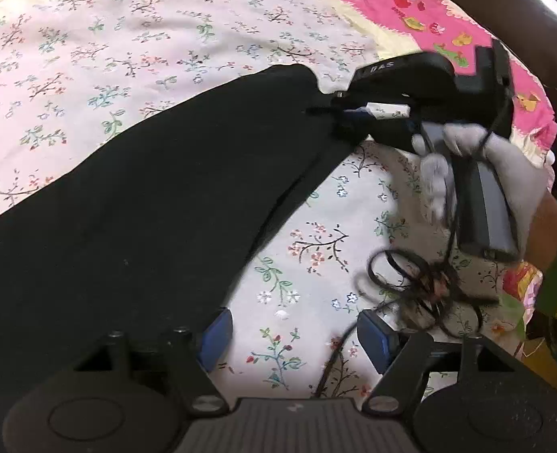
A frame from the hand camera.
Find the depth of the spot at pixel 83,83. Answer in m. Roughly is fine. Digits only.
0.25
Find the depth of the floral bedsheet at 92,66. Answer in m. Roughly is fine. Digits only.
0.26
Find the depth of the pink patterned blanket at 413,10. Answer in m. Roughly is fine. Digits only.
0.61
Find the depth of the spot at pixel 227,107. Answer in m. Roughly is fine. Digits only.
0.26
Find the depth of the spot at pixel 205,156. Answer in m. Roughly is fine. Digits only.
0.23
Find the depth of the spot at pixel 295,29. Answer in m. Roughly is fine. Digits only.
0.41
